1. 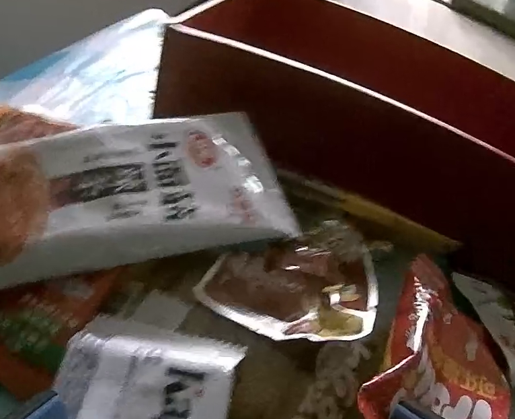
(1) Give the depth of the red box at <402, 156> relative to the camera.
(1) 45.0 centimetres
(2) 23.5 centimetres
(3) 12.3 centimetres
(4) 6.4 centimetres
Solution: (2)
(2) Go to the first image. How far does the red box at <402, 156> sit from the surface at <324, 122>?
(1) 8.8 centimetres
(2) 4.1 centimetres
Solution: (2)
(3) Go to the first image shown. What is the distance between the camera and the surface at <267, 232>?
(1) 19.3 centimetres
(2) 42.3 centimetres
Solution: (1)
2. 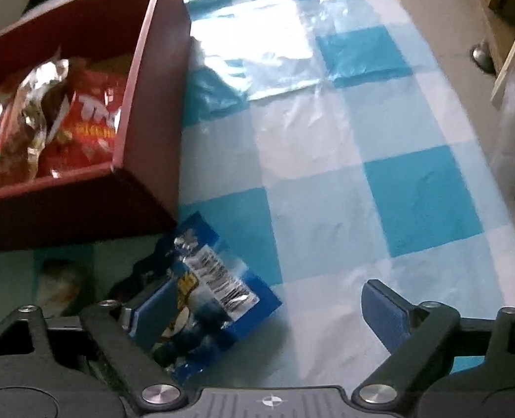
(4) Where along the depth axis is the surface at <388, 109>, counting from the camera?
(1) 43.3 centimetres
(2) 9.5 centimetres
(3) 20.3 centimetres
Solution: (3)
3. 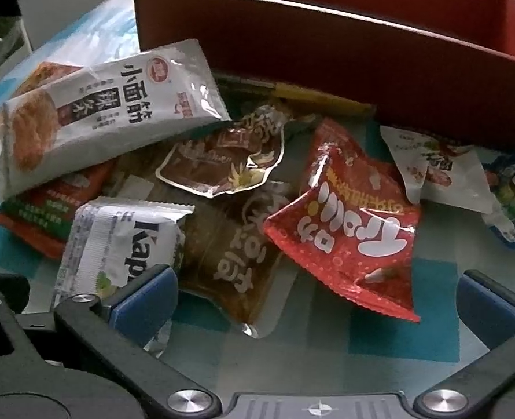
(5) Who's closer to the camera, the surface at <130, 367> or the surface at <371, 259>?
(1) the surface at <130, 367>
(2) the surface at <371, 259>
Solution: (1)
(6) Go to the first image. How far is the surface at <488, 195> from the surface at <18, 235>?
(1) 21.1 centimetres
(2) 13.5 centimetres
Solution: (1)
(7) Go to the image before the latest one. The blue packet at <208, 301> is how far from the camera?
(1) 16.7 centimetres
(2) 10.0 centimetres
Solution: (1)
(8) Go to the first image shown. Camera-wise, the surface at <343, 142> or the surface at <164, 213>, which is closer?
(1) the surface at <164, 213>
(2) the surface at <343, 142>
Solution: (1)
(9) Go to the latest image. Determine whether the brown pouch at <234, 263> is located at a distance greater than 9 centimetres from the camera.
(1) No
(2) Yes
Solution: (2)
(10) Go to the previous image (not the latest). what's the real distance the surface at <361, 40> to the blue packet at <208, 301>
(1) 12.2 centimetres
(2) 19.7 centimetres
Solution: (2)
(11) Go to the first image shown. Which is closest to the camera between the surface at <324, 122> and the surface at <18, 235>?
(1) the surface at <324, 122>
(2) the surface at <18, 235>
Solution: (2)
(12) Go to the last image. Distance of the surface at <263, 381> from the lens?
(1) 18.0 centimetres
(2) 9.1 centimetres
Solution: (1)
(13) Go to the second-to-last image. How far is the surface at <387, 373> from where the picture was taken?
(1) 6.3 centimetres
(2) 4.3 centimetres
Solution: (1)
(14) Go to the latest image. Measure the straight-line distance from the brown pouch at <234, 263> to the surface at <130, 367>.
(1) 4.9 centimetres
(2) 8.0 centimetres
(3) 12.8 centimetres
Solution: (3)
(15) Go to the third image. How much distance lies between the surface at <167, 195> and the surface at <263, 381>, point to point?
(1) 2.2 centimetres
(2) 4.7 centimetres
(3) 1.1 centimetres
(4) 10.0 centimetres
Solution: (4)
